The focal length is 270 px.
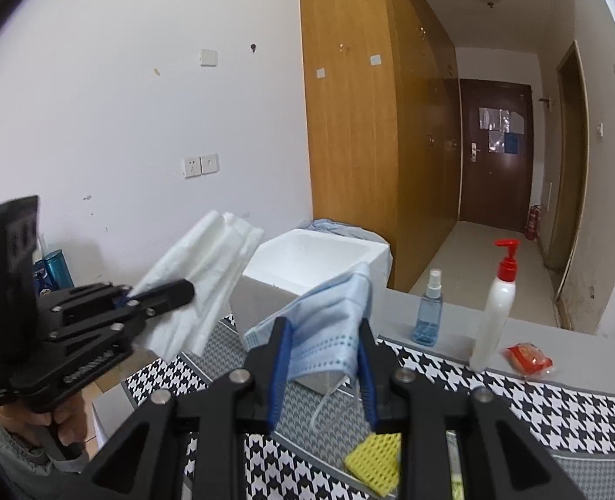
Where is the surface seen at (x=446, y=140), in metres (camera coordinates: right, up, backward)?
(1.350, 1.090, -2.215)

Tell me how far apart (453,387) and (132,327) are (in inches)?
14.91

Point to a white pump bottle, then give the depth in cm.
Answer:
[497, 304], 27.1 cm

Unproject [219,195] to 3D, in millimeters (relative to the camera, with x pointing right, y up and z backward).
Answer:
(-419, 260, -1202)

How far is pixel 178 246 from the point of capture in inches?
6.89

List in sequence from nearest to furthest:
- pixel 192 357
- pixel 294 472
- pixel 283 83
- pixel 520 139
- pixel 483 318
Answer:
pixel 294 472, pixel 483 318, pixel 192 357, pixel 283 83, pixel 520 139

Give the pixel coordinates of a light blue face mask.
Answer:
[325, 330]

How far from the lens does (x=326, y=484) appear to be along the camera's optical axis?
7.88 inches

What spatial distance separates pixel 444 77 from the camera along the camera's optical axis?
201.0 centimetres

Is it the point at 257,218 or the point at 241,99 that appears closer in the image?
the point at 241,99

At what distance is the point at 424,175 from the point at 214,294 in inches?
72.58

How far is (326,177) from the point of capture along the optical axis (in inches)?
63.19

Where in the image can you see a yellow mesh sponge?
(375, 465)

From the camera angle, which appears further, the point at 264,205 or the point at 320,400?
the point at 264,205

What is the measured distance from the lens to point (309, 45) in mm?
1307

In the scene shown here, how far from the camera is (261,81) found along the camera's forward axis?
1.21m

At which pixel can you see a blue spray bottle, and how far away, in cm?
[427,313], 37.3 cm

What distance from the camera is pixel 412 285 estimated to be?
6.327 ft

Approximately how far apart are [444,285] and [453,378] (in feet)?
5.91

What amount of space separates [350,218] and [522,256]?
2.11 m

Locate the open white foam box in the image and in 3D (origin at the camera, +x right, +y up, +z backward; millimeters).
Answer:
[316,265], at (16, -26, -455)

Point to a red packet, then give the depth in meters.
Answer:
(528, 354), 0.283 meters

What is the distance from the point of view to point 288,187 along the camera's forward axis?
154.6 cm
